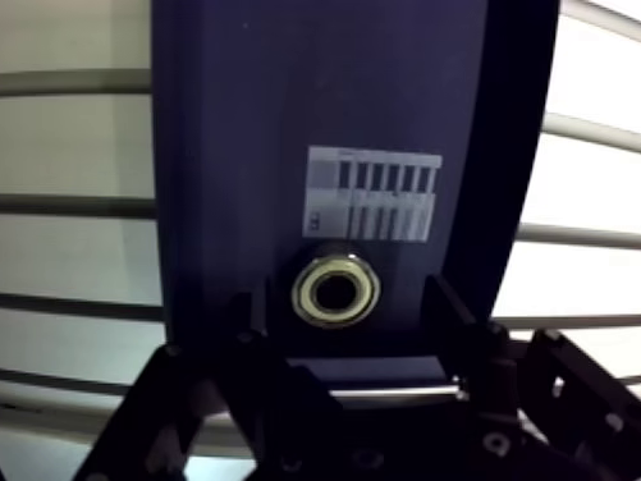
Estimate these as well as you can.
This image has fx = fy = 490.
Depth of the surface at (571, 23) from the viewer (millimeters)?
165 millimeters
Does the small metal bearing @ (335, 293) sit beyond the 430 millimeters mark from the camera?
no
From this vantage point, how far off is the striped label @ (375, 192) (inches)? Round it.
7 inches
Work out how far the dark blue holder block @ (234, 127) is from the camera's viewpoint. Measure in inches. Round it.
6 inches
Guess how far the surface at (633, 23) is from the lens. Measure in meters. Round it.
0.17 meters
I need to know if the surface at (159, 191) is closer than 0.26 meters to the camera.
yes
